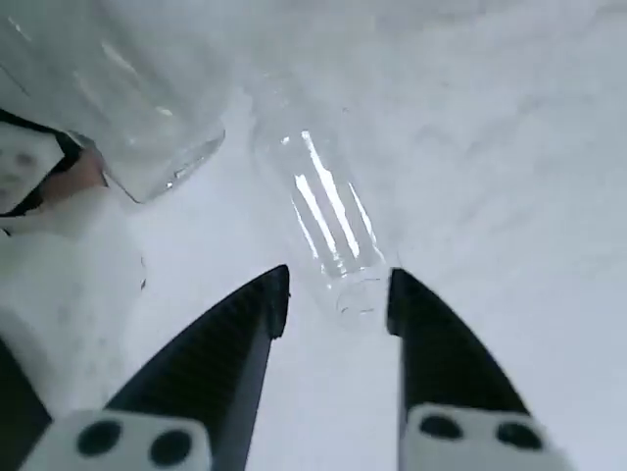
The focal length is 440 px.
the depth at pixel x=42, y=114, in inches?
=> 7.0in
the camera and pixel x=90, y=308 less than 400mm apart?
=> yes
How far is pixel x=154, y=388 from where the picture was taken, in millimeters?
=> 87mm
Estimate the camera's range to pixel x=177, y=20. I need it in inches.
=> 6.8in
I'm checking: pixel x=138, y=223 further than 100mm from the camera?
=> yes
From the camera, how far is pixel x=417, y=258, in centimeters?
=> 23.0cm
